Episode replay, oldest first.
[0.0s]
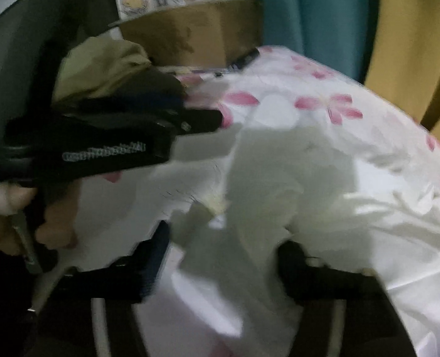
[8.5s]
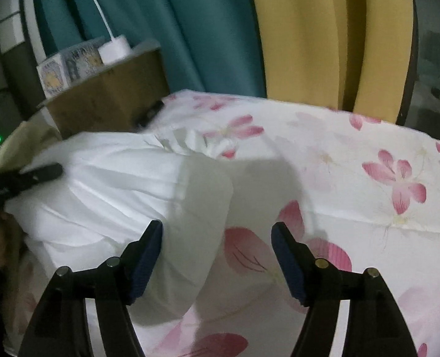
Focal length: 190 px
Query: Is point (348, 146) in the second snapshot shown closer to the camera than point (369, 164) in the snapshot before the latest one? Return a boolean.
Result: false
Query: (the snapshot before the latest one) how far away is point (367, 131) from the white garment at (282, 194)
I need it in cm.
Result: ~16 cm
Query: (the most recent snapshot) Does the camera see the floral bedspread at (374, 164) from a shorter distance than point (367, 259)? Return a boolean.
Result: false
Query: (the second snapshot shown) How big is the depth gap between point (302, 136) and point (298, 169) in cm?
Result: ~4 cm
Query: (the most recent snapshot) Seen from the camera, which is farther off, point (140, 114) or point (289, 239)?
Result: point (140, 114)
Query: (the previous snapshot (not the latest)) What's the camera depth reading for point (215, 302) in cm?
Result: ~11 cm
